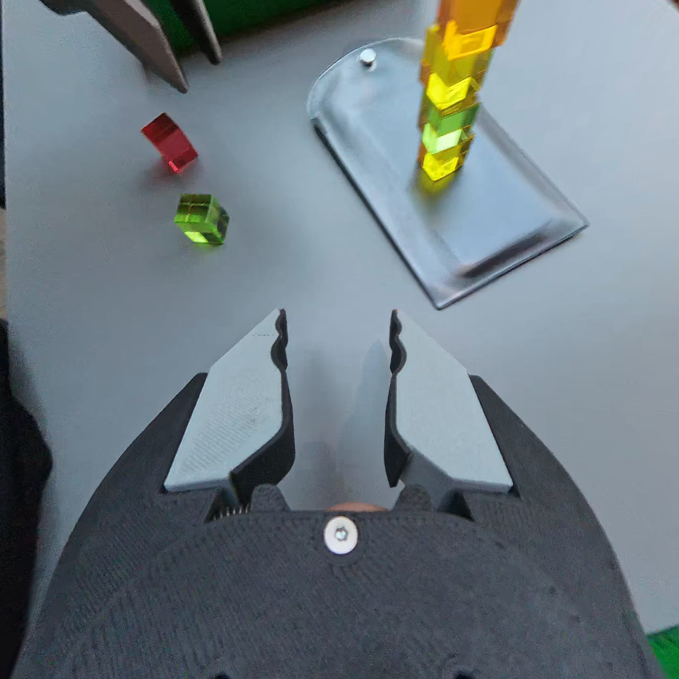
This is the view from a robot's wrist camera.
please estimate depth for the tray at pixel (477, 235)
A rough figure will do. 0.20 metres from the camera.
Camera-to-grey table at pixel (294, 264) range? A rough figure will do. The camera is 0.21 metres from the grey table at pixel (294, 264).
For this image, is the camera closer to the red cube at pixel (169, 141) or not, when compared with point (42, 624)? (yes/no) no
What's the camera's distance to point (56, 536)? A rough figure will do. That's 0.18 metres.
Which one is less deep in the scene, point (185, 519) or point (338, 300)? That's point (185, 519).
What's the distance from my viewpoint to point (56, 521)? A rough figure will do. Around 0.18 metres.
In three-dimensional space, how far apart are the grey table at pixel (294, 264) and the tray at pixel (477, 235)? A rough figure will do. Looks like 0.13 metres.
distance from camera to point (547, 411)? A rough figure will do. Its depth is about 0.17 metres.
